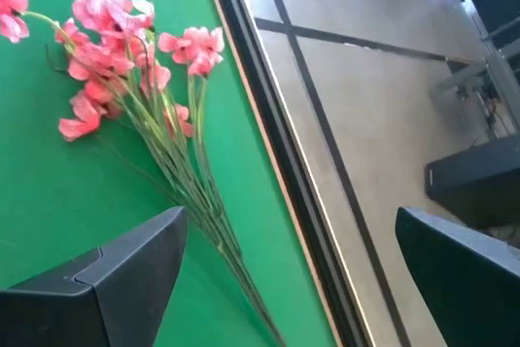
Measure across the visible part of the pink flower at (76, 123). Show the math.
Real size: about 2.9 cm
Edge pixels: (65, 138), (91, 104)
Size in pixels = sqrt((91 - 65)^2 + (138 - 104)^2) = 43 px
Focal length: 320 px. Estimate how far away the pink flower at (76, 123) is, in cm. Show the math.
Distance from the camera = focal length * real size / size in pixels = 320 * 2.9 / 43 = 21.6 cm
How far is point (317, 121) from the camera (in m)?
1.69
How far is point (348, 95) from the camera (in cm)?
192.3
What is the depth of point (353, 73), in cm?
203.0
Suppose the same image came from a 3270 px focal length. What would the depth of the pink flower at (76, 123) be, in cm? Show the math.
Distance from the camera = focal length * real size / size in pixels = 3270 * 2.9 / 43 = 220.5 cm
